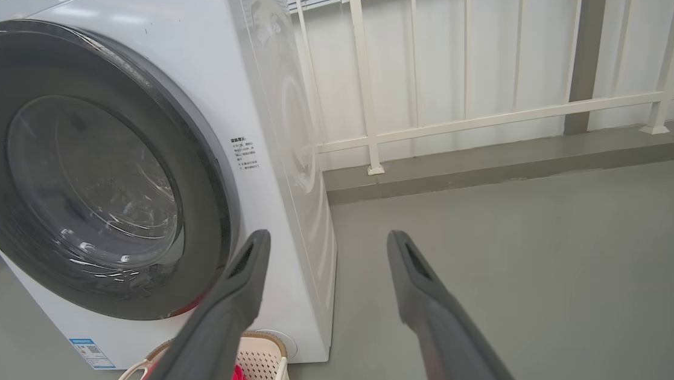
(1) Is the spot at 280,46 farther from the camera than the spot at 408,85, or is it the other way around? Reply in plain English.
Solution: My answer is the spot at 408,85.
(2) Estimate depth: the spot at 136,80. Reply in plain English.
Solution: That's 32.8 centimeters.
(3) How far away from the viewer does the spot at 265,67 sit? Reply in plain English.
Solution: 44.0 centimeters.
